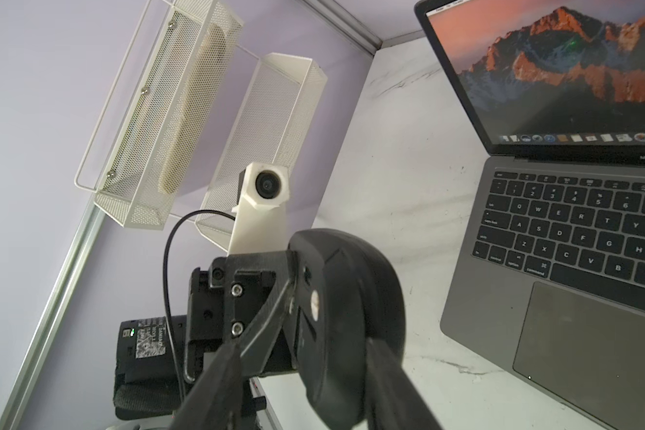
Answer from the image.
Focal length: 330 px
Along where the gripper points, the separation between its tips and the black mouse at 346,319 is 0.012 metres.
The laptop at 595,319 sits 0.331 metres from the gripper's fingertips.
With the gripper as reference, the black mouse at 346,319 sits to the right.
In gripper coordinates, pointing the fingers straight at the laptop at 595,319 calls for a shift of 0.259 metres right and 0.147 metres down.
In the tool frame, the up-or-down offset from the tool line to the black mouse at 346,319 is 0.002 metres up.
